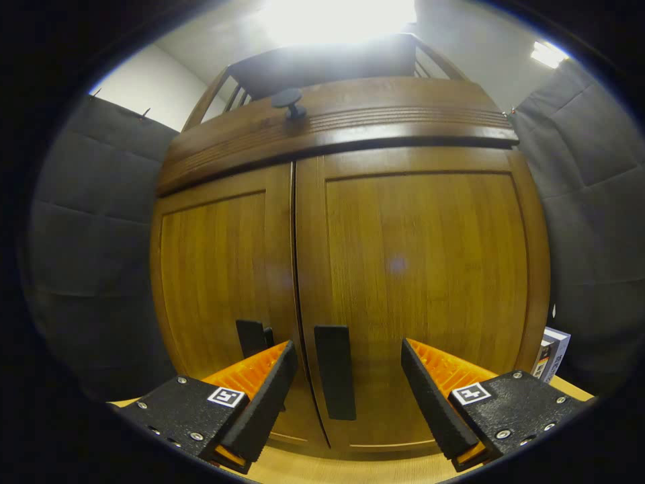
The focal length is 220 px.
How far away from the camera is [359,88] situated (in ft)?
0.764

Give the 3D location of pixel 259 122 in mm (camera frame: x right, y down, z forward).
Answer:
(-99, -198, 263)

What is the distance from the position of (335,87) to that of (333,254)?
0.281 meters

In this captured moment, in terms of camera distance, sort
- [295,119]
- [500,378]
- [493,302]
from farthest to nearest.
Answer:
[295,119] → [493,302] → [500,378]

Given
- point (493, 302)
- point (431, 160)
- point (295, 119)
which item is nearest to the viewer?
point (493, 302)

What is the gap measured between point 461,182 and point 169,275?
1.378ft

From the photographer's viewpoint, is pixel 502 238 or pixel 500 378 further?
pixel 502 238

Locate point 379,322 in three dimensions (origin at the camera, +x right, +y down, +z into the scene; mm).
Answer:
(54, 89, 190)

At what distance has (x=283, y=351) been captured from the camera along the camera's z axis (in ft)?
0.434

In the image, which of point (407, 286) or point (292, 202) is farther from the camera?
point (292, 202)

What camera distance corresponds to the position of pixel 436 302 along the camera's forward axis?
0.580 ft

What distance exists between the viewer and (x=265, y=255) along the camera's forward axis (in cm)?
23.4

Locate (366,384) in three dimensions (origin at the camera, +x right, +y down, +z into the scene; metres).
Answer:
(0.043, 0.177, 0.185)

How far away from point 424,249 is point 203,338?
1.046 feet

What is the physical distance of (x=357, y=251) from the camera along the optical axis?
0.205 meters

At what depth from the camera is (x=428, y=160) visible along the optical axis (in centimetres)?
19.4

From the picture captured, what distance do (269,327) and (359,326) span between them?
0.332 feet

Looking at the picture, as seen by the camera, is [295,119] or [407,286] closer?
[407,286]

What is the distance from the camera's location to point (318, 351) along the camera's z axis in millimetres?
179

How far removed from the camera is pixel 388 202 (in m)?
0.202

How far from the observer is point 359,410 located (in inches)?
7.17

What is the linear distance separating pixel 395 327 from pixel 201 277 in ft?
0.821

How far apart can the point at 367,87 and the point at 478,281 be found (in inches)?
12.66
